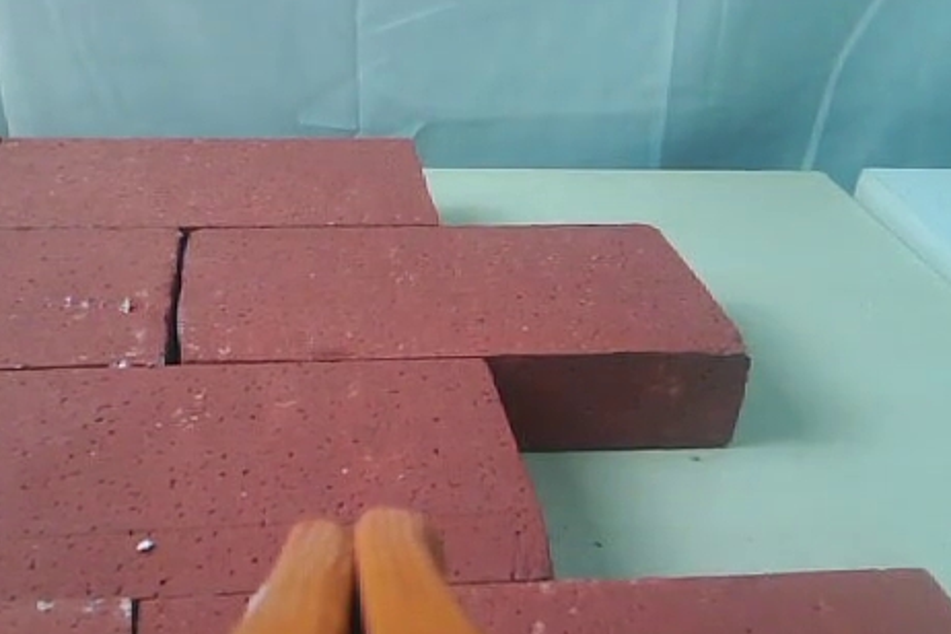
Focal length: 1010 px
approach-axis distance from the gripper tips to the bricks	20.5cm.
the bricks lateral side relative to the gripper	Left.
